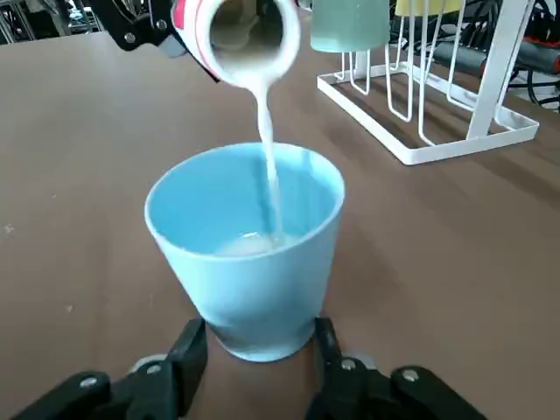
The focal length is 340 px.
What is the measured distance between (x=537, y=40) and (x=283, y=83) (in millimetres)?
364

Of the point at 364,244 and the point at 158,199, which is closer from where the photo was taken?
the point at 158,199

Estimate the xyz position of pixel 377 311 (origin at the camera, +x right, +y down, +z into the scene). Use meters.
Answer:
(0.051, 0.053, 0.180)

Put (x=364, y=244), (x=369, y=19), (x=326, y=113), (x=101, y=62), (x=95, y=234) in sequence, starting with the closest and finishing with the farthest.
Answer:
(x=364, y=244) < (x=95, y=234) < (x=369, y=19) < (x=326, y=113) < (x=101, y=62)

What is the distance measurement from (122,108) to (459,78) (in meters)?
0.455

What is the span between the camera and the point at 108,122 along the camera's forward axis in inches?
16.62

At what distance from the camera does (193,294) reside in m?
0.129

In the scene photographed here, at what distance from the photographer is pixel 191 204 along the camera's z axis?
0.152 meters

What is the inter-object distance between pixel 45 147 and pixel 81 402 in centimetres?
37.6

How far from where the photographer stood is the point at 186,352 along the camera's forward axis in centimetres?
11.9

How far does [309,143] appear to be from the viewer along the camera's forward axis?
335 mm

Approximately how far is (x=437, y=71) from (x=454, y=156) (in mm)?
251

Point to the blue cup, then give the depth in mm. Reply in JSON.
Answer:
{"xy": [247, 245], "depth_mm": 173}

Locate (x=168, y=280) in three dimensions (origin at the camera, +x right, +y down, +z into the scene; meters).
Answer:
(-0.069, 0.042, 0.208)

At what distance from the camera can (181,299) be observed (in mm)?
195

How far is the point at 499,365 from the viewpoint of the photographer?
152 millimetres

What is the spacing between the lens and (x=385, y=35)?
1.011ft

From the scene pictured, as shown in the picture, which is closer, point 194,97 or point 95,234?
point 95,234
